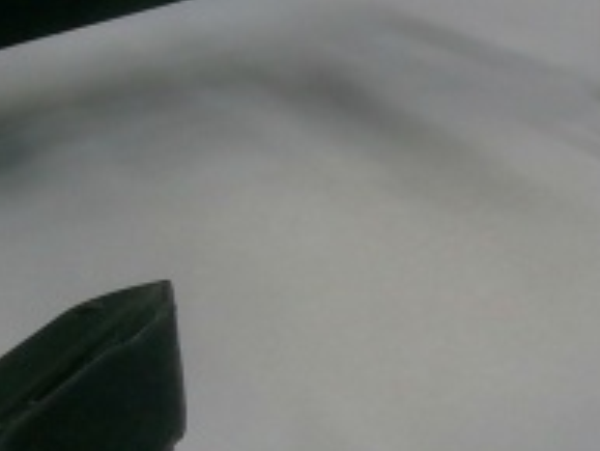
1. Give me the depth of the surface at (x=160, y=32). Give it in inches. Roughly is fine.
approximately 21in
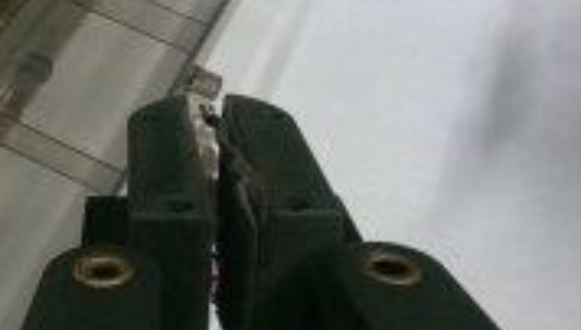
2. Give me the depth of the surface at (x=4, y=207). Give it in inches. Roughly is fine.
approximately 10in
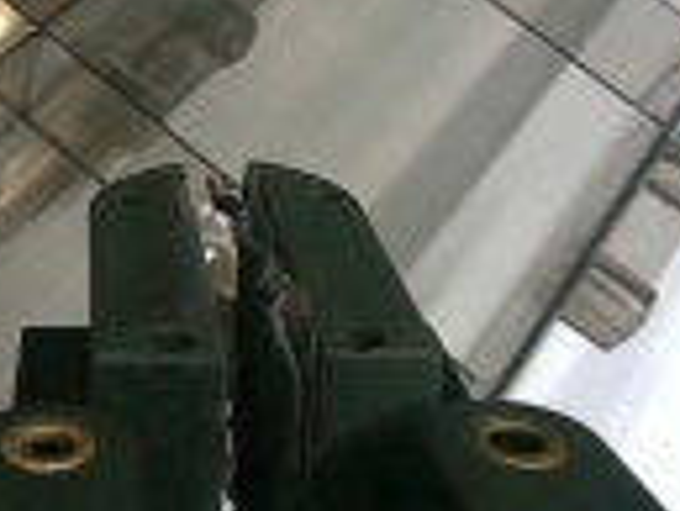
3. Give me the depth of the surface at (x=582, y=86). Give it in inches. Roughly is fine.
approximately 9in
